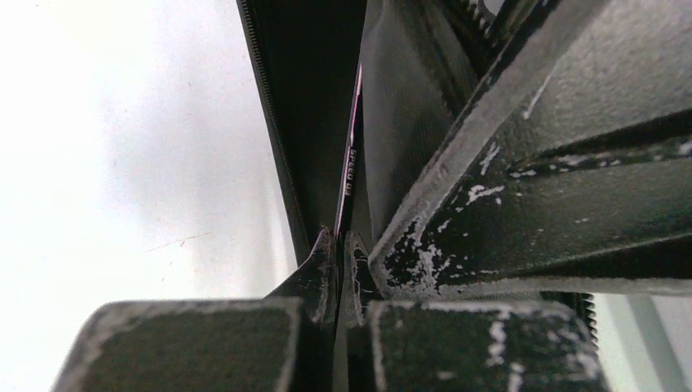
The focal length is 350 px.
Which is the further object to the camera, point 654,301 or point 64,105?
point 64,105

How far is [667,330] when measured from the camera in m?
0.252

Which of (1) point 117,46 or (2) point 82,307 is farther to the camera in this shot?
(1) point 117,46

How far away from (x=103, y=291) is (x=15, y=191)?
0.547ft

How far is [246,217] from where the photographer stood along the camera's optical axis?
324 millimetres

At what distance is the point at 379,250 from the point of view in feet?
0.240

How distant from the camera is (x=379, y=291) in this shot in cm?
8.4

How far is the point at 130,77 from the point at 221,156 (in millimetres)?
173

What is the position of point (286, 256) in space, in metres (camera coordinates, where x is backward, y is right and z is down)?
(-0.306, -0.054, 0.052)

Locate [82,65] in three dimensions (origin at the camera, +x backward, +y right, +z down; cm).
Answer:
(-42.8, -32.9, -16.2)

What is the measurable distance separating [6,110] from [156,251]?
0.290m

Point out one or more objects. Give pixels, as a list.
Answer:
- thin black racket shaft [351,162]

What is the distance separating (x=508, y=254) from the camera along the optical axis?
0.206 ft

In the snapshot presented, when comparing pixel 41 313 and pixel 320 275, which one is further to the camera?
pixel 41 313

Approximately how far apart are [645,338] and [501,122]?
30.1 centimetres

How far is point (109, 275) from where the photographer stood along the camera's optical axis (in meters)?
0.317

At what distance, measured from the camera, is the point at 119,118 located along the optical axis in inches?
15.32

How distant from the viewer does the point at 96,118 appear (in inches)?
15.46
